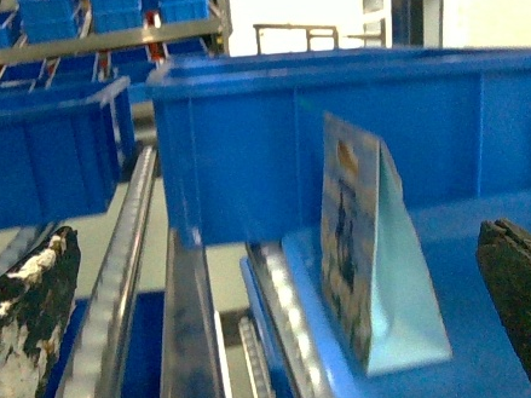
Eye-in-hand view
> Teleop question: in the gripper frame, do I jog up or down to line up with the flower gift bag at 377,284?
For pointing at the flower gift bag at 377,284, the required vertical shift in the gripper's frame is down.
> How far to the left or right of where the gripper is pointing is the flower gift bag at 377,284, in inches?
Relative to the jaws, the side-to-side position of the flower gift bag at 377,284 is 3.0 in right.
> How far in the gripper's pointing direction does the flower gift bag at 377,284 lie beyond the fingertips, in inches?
Depth-wise, along the approach, the flower gift bag at 377,284 lies in front of the fingers by 5.1 in.
